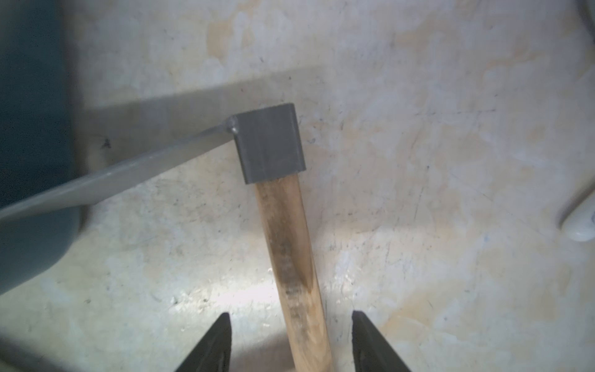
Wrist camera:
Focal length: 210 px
[INFO] pixel (x=105, y=123) distance from lens: 12 centimeters
[INFO] measured distance the wooden-handled hoe @ (x=283, y=225) to pixel (x=45, y=121): 13 centimeters
[INFO] the wooden-handled hoe @ (x=283, y=225) depth from viewpoint: 11 centimeters
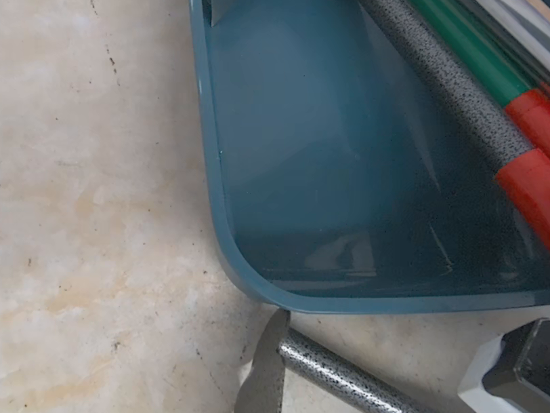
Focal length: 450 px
[INFO] pixel (x=259, y=144) distance from lens: 33 centimeters
[INFO] measured distance pixel (x=534, y=399) to pixel (x=28, y=388): 25 centimeters
[INFO] pixel (x=66, y=245) depth from viewpoint: 27 centimeters
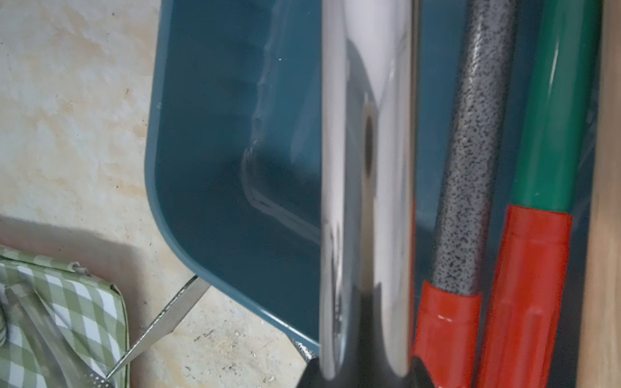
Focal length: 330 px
[INFO] the teal storage box @ (x=219, y=66) distance from lens: 19 centimeters
[INFO] measured distance pixel (x=176, y=245) to the teal storage box @ (x=219, y=66): 9 centimeters
[INFO] pixel (x=70, y=333) depth from viewpoint: 41 centimeters
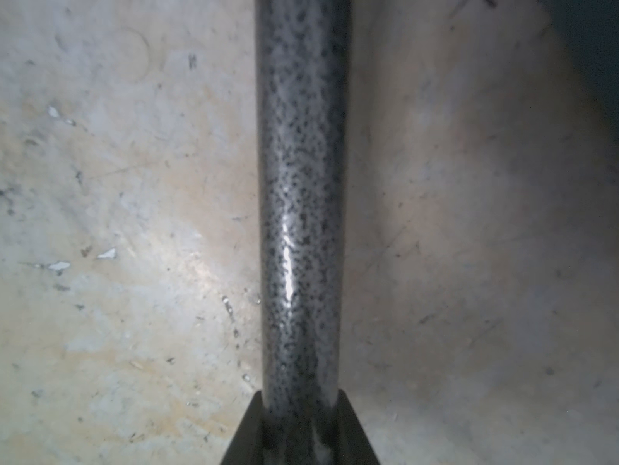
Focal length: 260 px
[INFO] pixel (x=227, y=407) distance from lens: 10 centimeters
[INFO] measured distance pixel (x=227, y=407) to pixel (x=173, y=201): 8 centimeters
[INFO] pixel (x=173, y=201) depth from viewpoint: 9 centimeters
